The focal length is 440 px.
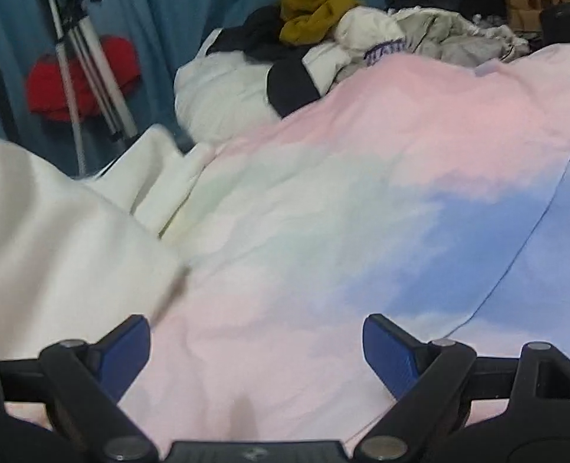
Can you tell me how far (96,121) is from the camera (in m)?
1.42

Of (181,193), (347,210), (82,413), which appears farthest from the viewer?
(181,193)

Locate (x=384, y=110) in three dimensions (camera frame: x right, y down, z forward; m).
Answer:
(0.107, -0.128, 0.450)

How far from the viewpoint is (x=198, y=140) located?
1020mm

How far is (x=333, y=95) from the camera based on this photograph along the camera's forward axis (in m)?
0.56

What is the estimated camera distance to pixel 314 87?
98.9 centimetres

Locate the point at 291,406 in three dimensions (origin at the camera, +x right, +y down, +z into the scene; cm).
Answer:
(0.4, 9.8, 23.4)

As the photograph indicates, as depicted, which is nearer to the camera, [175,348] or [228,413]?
[228,413]

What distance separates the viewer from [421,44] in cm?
97.0

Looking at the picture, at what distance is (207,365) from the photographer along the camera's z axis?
0.28m

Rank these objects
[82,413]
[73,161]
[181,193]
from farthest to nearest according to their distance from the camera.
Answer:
1. [73,161]
2. [181,193]
3. [82,413]

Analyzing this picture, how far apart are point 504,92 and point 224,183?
329 mm

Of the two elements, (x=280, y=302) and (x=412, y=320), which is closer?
(x=412, y=320)

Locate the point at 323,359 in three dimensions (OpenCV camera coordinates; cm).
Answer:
(2.3, 7.6, 25.2)

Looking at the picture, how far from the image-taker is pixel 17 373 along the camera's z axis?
0.261 feet

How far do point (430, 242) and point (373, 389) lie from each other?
125 millimetres

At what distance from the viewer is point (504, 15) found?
1348 mm

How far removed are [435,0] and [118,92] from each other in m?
1.00

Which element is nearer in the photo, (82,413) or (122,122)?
(82,413)

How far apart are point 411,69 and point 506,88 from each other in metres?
0.12

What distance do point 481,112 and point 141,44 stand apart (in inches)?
50.82

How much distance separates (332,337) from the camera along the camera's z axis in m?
0.26

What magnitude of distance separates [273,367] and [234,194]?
222 mm
